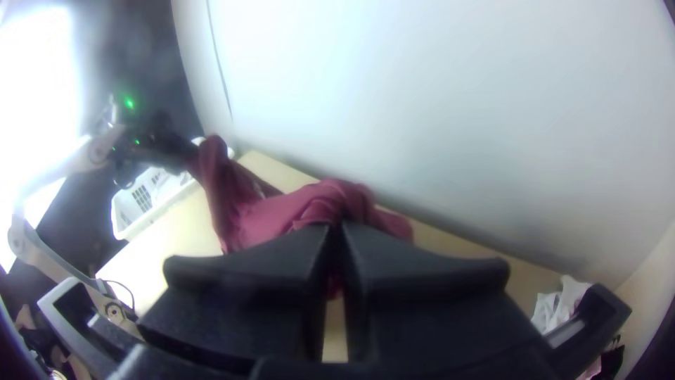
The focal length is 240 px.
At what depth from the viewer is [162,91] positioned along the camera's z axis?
1.227 m

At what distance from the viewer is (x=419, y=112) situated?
54.2 cm

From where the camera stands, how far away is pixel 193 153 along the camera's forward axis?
13.86 inches

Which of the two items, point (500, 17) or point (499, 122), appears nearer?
point (500, 17)

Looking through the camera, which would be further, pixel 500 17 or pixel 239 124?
pixel 239 124

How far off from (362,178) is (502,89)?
0.507 meters

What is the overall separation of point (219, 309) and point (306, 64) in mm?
717

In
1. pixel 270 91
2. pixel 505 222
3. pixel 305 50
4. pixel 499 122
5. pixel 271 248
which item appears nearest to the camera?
pixel 271 248

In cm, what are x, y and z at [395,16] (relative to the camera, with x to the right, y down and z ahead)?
(12.5, -31.7, 45.0)

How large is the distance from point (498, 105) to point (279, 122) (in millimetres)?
744

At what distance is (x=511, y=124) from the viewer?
411 millimetres

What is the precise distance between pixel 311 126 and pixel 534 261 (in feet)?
2.800

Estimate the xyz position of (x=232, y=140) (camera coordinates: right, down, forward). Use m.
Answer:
(-0.597, -0.119, 1.273)

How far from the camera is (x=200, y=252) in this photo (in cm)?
50.8

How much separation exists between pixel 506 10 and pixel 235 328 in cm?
52.8

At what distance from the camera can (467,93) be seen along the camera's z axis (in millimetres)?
446

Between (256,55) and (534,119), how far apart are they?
87.5 centimetres

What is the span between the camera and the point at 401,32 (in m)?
0.463

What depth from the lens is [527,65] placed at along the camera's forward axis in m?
0.331

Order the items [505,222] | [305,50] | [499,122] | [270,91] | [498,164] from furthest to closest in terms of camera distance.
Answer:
[270,91]
[305,50]
[505,222]
[498,164]
[499,122]

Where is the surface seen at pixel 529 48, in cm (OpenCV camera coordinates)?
(36.2, -21.3, 31.0)

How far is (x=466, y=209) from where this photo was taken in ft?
1.932

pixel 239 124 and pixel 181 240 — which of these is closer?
pixel 181 240
